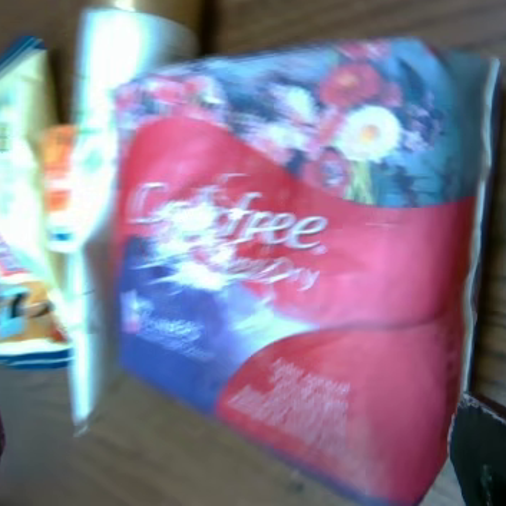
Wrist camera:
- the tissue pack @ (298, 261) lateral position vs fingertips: right 20 mm
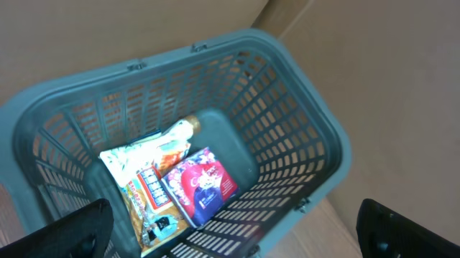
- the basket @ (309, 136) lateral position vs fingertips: right 149 mm
